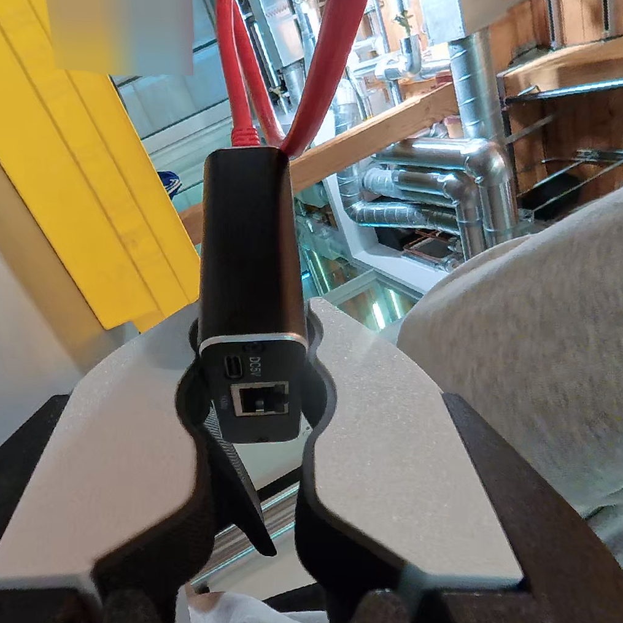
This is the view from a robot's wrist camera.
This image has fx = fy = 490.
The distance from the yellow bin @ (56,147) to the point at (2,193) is 6 cm.
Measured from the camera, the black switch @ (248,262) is 10 cm away.
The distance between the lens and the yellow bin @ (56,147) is 36 cm.
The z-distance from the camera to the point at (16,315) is 23 cm.
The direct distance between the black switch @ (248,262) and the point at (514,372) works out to 14 cm.
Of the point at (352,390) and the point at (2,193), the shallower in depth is the point at (352,390).
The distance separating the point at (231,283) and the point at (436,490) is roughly 5 cm.
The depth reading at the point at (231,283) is 10 cm.
